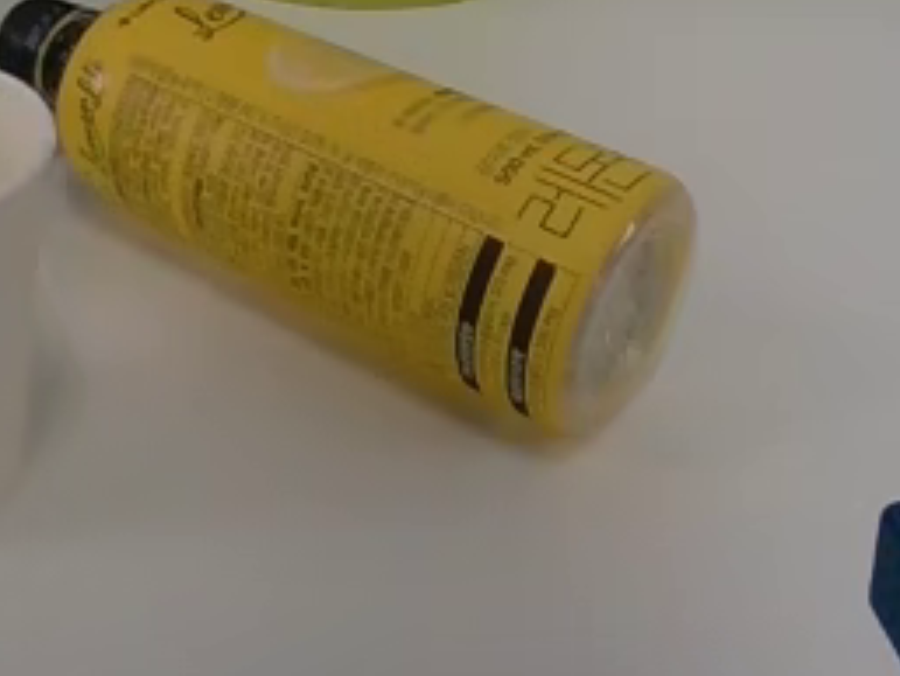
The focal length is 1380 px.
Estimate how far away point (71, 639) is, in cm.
26.2
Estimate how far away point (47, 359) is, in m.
0.335
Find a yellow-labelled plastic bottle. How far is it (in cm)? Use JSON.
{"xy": [530, 278], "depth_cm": 29.0}
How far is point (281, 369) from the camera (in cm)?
33.7
